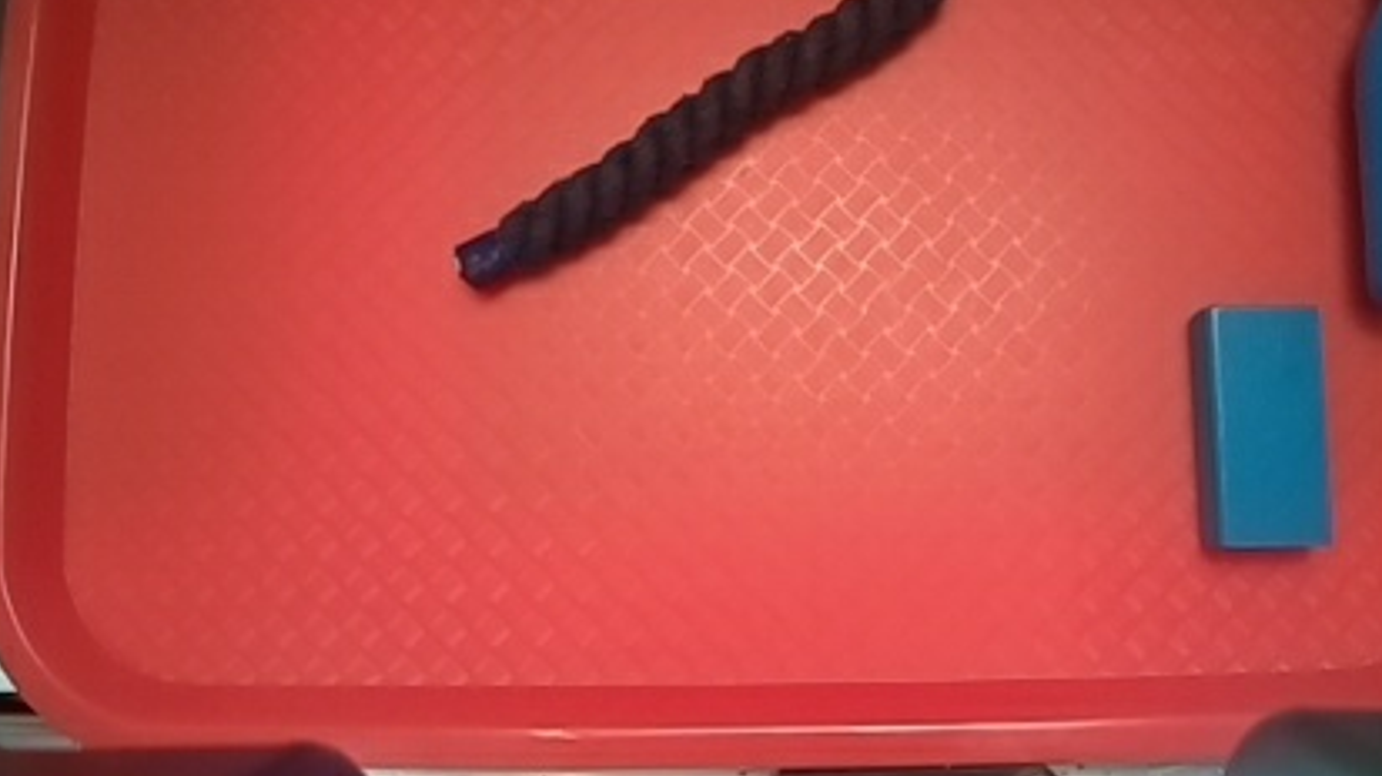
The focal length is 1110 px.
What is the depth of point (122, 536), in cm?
29.5
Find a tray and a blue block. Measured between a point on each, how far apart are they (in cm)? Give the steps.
Tray: pixel (747, 704), depth ~ 28.5 cm
Blue block: pixel (1259, 429), depth ~ 28.7 cm
Difference in the image plane ~ 15.2 cm
Depth difference = 28.7 - 28.5 = 0.2 cm
Distance = sqrt(difference in the image plane**2 + depth difference**2) = sqrt(15.2**2 + 0.2**2) = 15.2 cm
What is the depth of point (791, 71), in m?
0.302
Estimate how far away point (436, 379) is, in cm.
30.1
